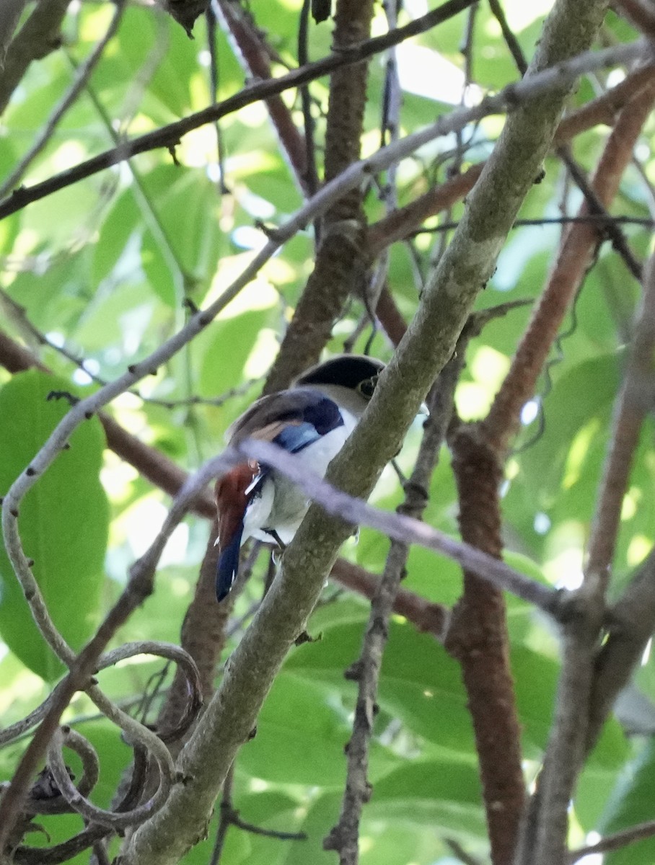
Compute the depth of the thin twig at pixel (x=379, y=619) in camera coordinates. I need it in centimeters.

79.3 centimeters

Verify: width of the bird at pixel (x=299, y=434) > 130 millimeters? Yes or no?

No

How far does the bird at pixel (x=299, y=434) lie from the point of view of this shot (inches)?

39.9 inches

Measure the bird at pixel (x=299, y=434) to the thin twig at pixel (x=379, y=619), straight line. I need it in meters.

0.242 meters

